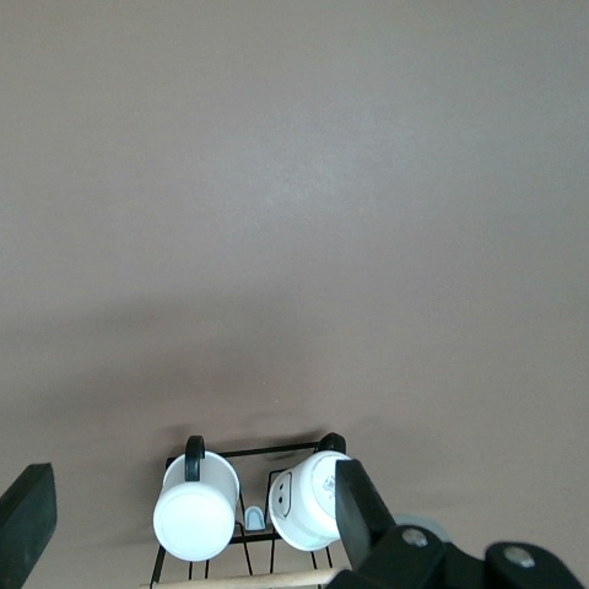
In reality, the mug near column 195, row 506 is 78 mm wide.
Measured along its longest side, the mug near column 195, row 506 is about 119 mm.
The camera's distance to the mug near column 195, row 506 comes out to 485 mm.
